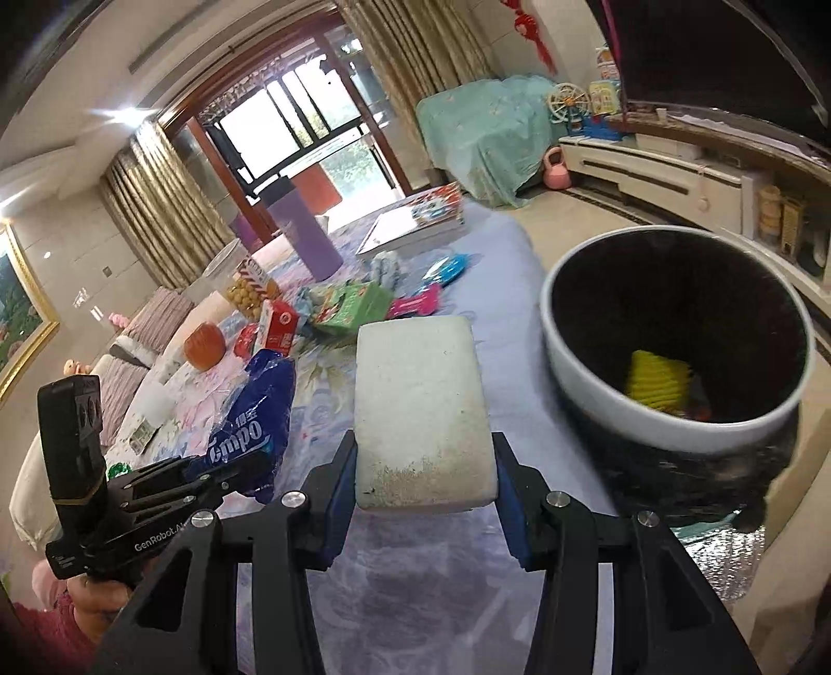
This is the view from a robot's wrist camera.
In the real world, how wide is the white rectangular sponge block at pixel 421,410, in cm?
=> 4.5 cm.
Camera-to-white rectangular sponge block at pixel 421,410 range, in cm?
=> 10.4 cm.
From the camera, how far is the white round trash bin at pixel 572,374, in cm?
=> 14.3 cm.
